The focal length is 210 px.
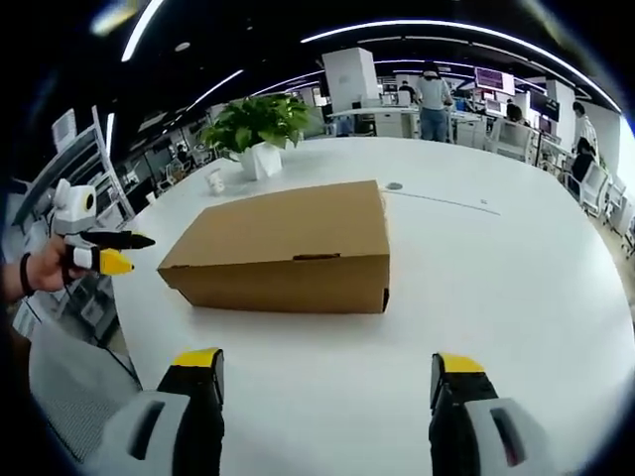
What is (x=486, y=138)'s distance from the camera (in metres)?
1.769

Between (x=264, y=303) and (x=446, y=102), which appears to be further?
(x=446, y=102)

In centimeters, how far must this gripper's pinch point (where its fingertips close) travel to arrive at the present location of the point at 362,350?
8.1

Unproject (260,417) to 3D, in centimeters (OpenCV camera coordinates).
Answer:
(-6.4, 15.7, 15.1)

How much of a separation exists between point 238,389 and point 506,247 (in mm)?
421

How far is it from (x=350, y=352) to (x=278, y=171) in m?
0.672

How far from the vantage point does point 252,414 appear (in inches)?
6.07

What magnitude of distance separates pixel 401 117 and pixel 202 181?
2.701 meters

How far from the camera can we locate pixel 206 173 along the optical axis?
1124 mm

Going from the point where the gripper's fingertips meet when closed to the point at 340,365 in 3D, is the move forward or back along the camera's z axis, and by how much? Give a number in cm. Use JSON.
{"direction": "forward", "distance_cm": 5.8}

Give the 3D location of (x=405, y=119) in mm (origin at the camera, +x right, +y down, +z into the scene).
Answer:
(1160, -2024, 2453)

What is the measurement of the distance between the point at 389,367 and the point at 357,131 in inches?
180.95

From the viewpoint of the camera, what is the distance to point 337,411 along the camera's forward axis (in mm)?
151

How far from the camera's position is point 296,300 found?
224 mm

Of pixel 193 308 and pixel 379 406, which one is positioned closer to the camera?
pixel 379 406

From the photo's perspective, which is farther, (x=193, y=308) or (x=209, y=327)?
(x=193, y=308)

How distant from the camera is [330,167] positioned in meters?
0.616

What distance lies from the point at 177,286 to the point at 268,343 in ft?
0.537

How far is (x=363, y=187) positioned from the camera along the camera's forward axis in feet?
0.846

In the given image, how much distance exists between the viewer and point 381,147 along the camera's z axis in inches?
29.04

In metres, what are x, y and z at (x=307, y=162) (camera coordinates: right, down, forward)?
(-0.073, -0.348, 0.716)

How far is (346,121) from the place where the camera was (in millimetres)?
3575

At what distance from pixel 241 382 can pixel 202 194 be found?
0.786m

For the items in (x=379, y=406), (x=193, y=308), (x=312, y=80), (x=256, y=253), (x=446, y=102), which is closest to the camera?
(x=379, y=406)

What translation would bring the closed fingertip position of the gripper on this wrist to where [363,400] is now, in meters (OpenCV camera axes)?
(0.022, 0.075, 0.027)

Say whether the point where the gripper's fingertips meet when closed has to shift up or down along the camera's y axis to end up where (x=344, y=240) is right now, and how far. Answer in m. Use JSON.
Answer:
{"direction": "up", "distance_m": 0.069}

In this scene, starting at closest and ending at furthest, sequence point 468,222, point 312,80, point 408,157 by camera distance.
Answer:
1. point 468,222
2. point 408,157
3. point 312,80
